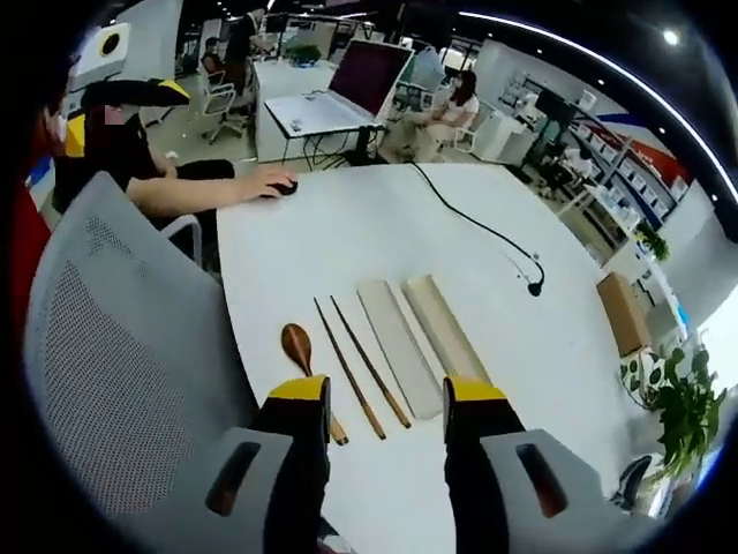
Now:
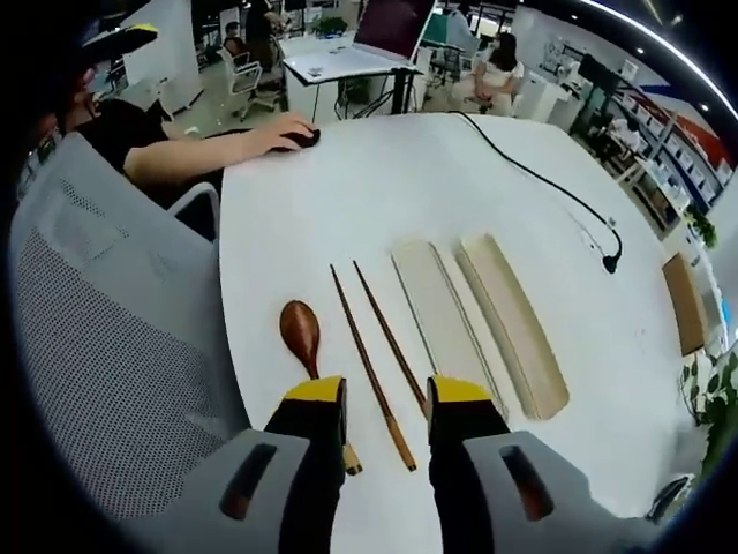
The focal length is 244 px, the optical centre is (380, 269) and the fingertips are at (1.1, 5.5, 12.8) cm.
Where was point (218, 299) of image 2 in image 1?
[227, 327]
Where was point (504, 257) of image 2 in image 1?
[439, 291]
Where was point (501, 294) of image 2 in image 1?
[438, 320]
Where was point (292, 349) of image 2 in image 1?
[292, 357]
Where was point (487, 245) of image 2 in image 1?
[426, 282]
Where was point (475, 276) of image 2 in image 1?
[418, 306]
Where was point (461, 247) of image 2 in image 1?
[407, 284]
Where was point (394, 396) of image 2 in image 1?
[367, 389]
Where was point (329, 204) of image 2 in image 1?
[308, 249]
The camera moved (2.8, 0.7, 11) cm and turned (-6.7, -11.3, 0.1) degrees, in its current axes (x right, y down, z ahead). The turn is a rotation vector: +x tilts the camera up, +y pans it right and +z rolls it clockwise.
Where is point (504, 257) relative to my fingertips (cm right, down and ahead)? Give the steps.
Match in image 1: (439, 291)
Lens distortion: too large to triangulate
Depth ≈ 27.0 cm
Right of the camera ≈ 15.1 cm
Down from the camera ≈ -1.4 cm
From the fingertips = (right, down, depth) - fingertips = (15.1, -1.4, 27.0) - (1.1, 5.5, 12.8) = (14.0, -6.9, 14.2) cm
If I closed now, would that point be between the fingertips? no
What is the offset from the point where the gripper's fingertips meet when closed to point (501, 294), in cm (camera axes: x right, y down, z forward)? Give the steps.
Match in image 1: (438, 320)
Lens distortion: too large to triangulate
Depth ≈ 25.7 cm
Right of the camera ≈ 13.9 cm
Down from the camera ≈ 2.9 cm
From the fingertips = (right, down, depth) - fingertips = (13.9, 2.9, 25.7) - (1.1, 5.5, 12.8) = (12.8, -2.6, 12.9) cm
If I closed now, would that point be between the fingertips? no
